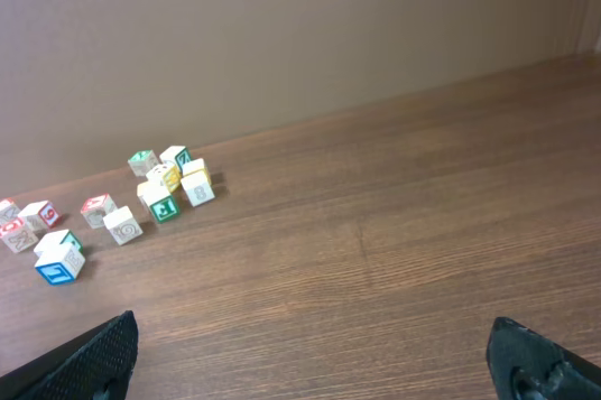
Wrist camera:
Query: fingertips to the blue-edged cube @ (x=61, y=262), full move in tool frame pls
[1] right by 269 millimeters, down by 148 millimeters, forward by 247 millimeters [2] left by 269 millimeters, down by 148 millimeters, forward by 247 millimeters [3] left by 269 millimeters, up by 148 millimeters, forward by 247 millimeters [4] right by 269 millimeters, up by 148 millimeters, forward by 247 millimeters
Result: [2]
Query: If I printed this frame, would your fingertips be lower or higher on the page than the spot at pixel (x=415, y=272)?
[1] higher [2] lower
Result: [2]
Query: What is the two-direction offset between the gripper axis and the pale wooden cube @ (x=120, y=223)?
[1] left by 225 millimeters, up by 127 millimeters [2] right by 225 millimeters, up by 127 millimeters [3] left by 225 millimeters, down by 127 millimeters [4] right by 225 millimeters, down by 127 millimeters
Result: [3]
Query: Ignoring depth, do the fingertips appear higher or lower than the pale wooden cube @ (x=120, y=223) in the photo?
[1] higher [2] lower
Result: [2]
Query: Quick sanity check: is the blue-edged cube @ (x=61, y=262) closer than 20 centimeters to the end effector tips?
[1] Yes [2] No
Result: [2]
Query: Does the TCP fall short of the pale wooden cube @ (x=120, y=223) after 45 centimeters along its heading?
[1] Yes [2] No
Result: [2]
